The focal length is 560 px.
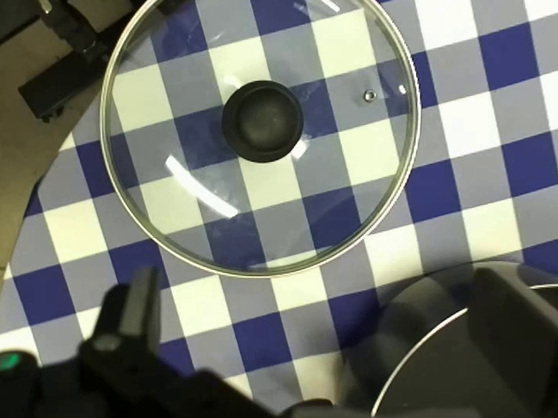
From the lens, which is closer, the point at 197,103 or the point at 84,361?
the point at 84,361

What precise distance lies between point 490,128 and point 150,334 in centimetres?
41.8

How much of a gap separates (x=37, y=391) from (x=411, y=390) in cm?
42.1

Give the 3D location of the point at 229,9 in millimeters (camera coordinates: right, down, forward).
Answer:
(-40, -155, 442)

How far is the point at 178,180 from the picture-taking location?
454 mm

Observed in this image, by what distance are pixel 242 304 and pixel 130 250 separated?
0.10m

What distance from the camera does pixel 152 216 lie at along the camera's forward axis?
0.46 meters

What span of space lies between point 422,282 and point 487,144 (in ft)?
0.41

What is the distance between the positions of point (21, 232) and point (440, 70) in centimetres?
36.3

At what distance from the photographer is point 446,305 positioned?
1.302ft

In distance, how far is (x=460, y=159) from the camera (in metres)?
0.48

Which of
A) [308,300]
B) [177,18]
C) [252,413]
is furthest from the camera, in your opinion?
[308,300]

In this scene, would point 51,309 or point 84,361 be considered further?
point 51,309

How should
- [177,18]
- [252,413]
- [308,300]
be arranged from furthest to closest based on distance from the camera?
[308,300], [177,18], [252,413]

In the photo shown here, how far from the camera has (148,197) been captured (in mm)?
452

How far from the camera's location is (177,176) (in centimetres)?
45.3

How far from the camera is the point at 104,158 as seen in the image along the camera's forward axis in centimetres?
44.3

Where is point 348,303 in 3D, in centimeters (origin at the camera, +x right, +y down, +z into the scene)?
(5.7, 8.0, 48.3)

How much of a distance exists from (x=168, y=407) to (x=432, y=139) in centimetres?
42.1

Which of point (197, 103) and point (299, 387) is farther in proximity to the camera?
point (299, 387)

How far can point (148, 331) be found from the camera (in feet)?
0.40

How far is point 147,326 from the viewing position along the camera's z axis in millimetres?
122

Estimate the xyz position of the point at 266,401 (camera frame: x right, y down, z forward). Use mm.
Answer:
(-11, 166, 482)
